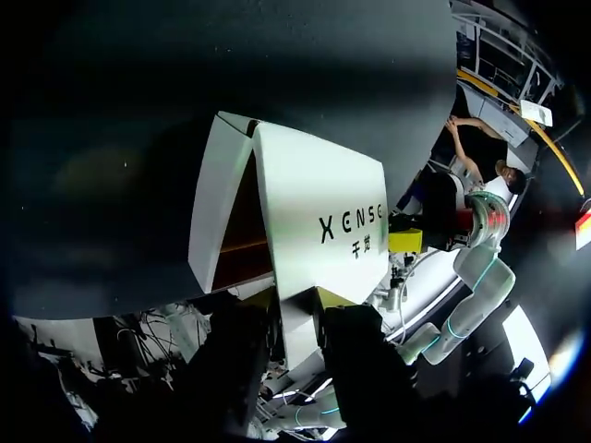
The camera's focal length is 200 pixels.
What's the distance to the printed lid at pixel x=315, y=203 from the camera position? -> ~0.107 m.
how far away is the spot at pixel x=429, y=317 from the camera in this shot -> ~3.531 m.
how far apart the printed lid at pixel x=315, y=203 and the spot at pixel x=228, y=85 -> ~0.092 m.
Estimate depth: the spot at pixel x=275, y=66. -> ~0.104 m.
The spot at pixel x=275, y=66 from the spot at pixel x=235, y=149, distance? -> ~0.075 m.
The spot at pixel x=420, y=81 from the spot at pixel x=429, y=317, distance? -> ~5.265 m.
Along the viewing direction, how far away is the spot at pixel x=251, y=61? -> ~0.092 m.
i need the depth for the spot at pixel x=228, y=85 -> ~0.095 m.
